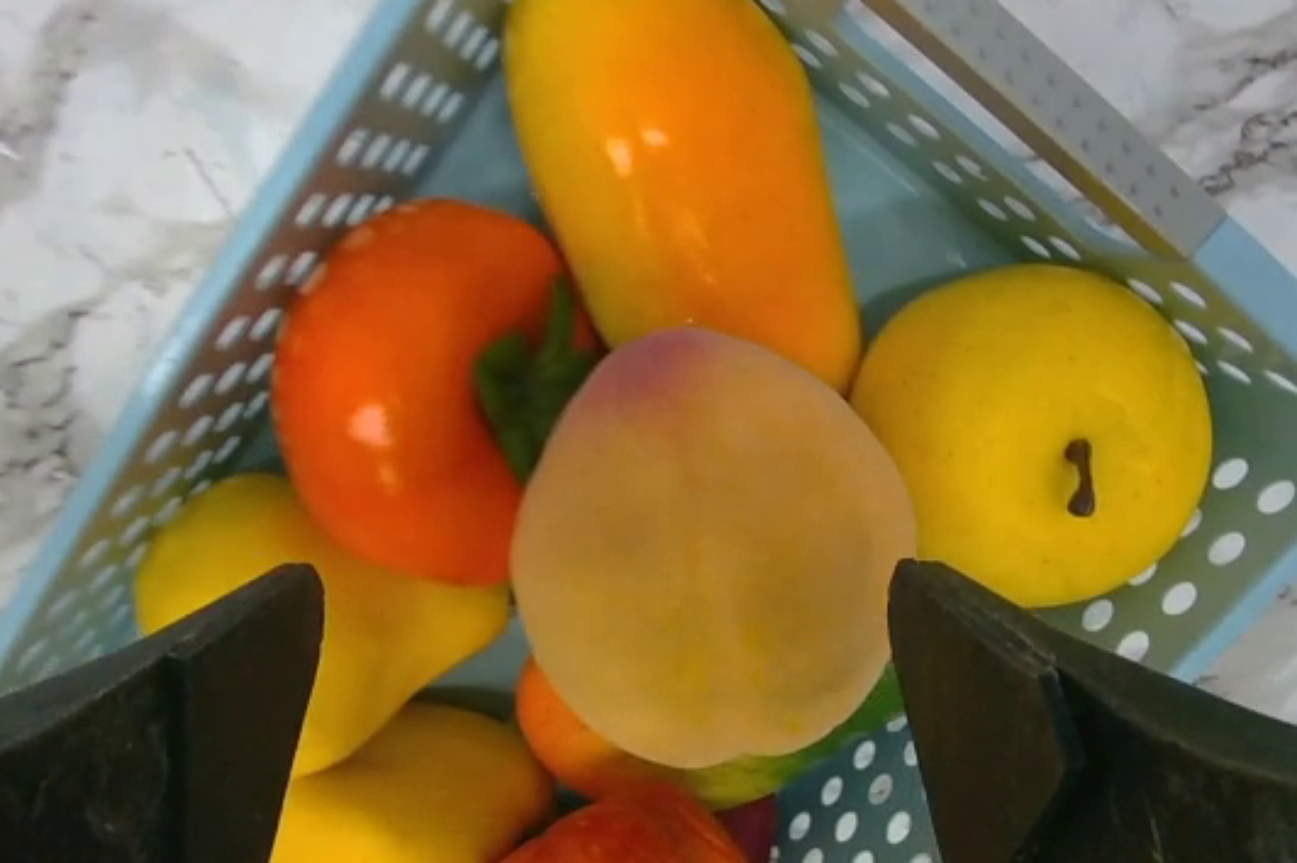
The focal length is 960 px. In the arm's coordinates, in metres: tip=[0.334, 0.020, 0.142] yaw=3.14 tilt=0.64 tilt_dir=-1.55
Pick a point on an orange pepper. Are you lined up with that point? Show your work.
Orange pepper: at (401, 386)
Where the gripper would land if lowered straight down: (607, 553)
Gap right in the image ≈ -0.042 m
Gap up in the image ≈ 0.024 m
Image right, in the arm's axes = (cos(yaw), sin(yaw)) = (cos(3.14), sin(3.14)) = (-1.000, 0.002)
Image up, in the arm's axes = (-sin(yaw), cos(yaw)) = (-0.002, -1.000)
Move = gap right × image right + gap up × image up = -0.042 × (-1.000, 0.002) + 0.024 × (-0.002, -1.000) = (0.042, -0.024) m
New position = tip + move = (0.334, 0.020) + (0.042, -0.024) = (0.376, -0.004) m
Distance to move = √(0.042² + (-0.024)²) = 0.048 m
Lined up (within 0.02 m)? 0.048 ≥ 0.02, so no
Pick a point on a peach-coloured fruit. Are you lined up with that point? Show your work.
Peach-coloured fruit: at (705, 544)
Where the gripper would land if lowered straight down: (607, 553)
Gap right in the image ≈ 0.016 m
Gap up in the image ≈ 0.004 m
Image right, in the arm's axes = (cos(yaw), sin(yaw)) = (cos(3.14), sin(3.14)) = (-1.000, 0.002)
Image up, in the arm's axes = (-sin(yaw), cos(yaw)) = (-0.002, -1.000)
Move = gap right × image right + gap up × image up = 0.016 × (-1.000, 0.002) + 0.004 × (-0.002, -1.000) = (-0.016, -0.004) m
New position = tip + move = (0.334, 0.020) + (-0.016, -0.004) = (0.318, 0.016) m
Distance to move = √((-0.016)² + (-0.004)²) = 0.016 m
Lined up (within 0.02 m)? 0.016 < 0.02, so yes
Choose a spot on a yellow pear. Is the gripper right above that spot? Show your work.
Yellow pear: at (1034, 435)
Where the gripper would land if lowered straight down: (607, 553)
Gap right in the image ≈ 0.086 m
Gap up in the image ≈ 0.012 m
Image right, in the arm's axes = (cos(yaw), sin(yaw)) = (cos(3.14), sin(3.14)) = (-1.000, 0.002)
Image up, in the arm's axes = (-sin(yaw), cos(yaw)) = (-0.002, -1.000)
Move = gap right × image right + gap up × image up = 0.086 × (-1.000, 0.002) + 0.012 × (-0.002, -1.000) = (-0.086, -0.012) m
New position = tip + move = (0.334, 0.020) + (-0.086, -0.012) = (0.248, 0.008) m
Distance to move = √((-0.086)² + (-0.012)²) = 0.087 m
Lined up (within 0.02 m)? 0.087 ≥ 0.02, so no
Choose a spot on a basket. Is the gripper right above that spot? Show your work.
Basket: at (1290, 364)
Where the gripper would land if lowered straight down: (607, 553)
Gap right in the image ≈ 0.132 m
Gap up in the image ≈ 0.028 m
Image right, in the arm's axes = (cos(yaw), sin(yaw)) = (cos(3.14), sin(3.14)) = (-1.000, 0.002)
Image up, in the arm's axes = (-sin(yaw), cos(yaw)) = (-0.002, -1.000)
Move = gap right × image right + gap up × image up = 0.132 × (-1.000, 0.002) + 0.028 × (-0.002, -1.000) = (-0.132, -0.028) m
New position = tip + move = (0.334, 0.020) + (-0.132, -0.028) = (0.202, -0.008) m
Distance to move = √((-0.132)² + (-0.028)²) = 0.135 m
Lined up (within 0.02 m)? 0.135 ≥ 0.02, so no
